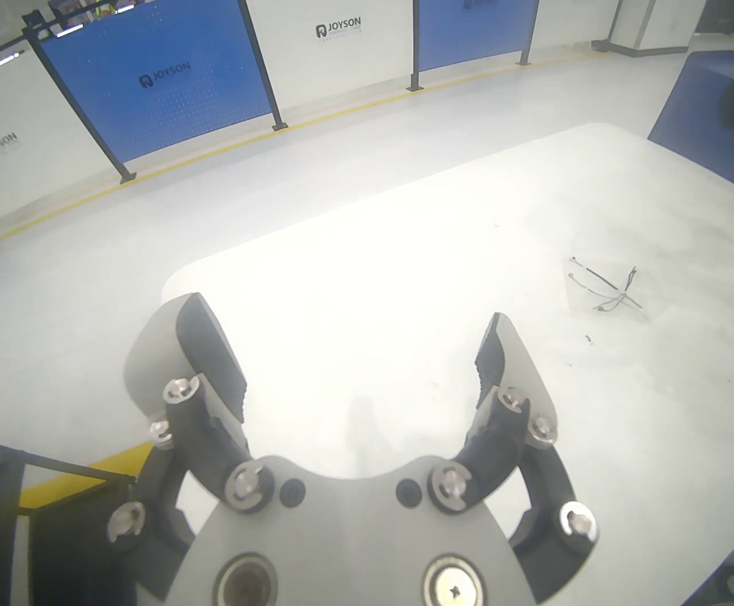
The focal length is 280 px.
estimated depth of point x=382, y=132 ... 222.9 cm
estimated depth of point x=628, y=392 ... 25.7 cm
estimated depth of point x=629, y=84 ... 238.0 cm
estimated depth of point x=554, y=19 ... 261.1 cm
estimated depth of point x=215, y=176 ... 217.0 cm
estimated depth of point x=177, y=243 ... 171.1 cm
